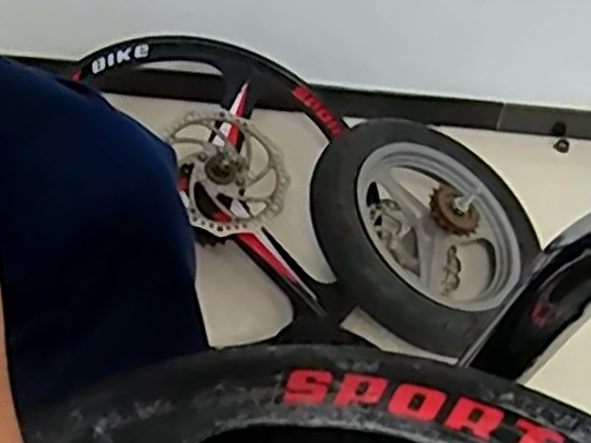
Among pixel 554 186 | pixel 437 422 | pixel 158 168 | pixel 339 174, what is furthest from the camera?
pixel 554 186

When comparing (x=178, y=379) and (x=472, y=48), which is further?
(x=472, y=48)

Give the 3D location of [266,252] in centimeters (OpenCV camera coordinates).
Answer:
(-3.3, 3.4, 91.0)

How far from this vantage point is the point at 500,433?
302 mm

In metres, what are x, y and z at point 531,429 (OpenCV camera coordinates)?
(0.087, 0.077, 0.297)

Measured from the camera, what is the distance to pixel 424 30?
98.8 centimetres

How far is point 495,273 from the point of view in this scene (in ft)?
3.096

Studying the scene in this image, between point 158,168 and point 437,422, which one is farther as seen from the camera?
point 158,168

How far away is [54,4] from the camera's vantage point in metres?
1.055

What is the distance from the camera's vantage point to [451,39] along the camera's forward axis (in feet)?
3.297

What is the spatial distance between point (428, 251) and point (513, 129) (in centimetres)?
33.2

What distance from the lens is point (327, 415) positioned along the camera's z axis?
0.320m

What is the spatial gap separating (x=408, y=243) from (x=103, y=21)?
0.490 m

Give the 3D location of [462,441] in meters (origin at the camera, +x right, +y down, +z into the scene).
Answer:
(0.063, 0.083, 0.304)

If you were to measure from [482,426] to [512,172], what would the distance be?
2.898 feet

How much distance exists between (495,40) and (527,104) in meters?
0.139

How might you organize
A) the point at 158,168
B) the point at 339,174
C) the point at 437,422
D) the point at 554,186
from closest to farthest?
the point at 437,422
the point at 158,168
the point at 339,174
the point at 554,186

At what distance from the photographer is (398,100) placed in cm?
112.4

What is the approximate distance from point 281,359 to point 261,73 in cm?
71.7

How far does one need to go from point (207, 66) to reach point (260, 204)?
0.220 m

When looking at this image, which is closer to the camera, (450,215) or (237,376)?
(237,376)

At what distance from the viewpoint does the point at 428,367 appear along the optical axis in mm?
316

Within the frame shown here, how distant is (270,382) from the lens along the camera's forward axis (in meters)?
0.331
